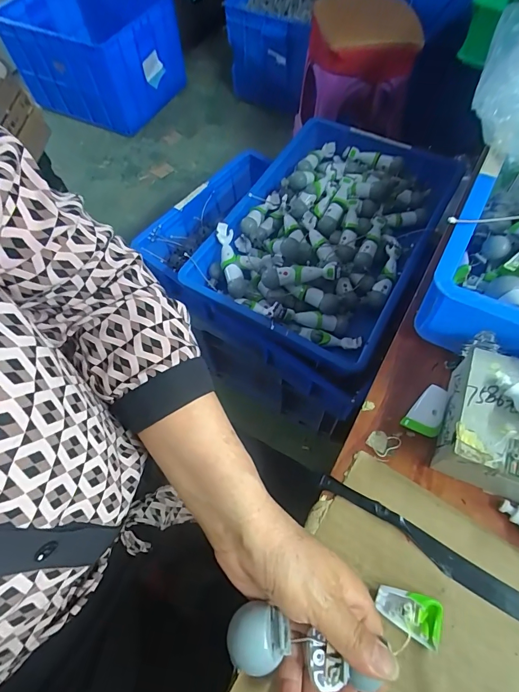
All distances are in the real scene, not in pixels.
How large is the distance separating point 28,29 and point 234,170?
1.285m

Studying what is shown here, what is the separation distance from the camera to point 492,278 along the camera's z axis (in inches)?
14.46

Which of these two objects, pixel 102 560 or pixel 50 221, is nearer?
pixel 50 221

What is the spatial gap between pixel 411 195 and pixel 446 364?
24.63 inches

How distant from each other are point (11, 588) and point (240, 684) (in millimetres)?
166

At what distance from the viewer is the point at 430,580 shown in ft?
0.887

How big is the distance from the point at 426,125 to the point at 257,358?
908mm

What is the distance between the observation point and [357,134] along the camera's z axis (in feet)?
2.848

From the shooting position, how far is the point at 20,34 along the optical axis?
153.8 centimetres

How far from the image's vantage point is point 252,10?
4.893ft

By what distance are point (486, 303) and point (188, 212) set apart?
0.777 metres

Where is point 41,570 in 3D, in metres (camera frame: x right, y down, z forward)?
(-0.114, 0.117, 0.199)

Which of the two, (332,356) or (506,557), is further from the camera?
(332,356)

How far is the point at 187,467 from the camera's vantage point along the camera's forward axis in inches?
9.82

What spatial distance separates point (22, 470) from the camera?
16.8cm

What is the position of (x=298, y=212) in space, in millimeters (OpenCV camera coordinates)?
(80, -270, 770)

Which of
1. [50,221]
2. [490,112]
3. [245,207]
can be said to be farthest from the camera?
[245,207]

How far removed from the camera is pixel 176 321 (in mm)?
280

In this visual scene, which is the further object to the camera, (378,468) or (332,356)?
(332,356)

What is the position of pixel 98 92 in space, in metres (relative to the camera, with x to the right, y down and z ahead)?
(-0.665, -1.043, 1.569)

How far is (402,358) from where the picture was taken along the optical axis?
14.41 inches

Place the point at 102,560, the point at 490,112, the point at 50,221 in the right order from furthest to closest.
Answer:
the point at 490,112 > the point at 102,560 > the point at 50,221

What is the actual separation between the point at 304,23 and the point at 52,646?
71.87 inches
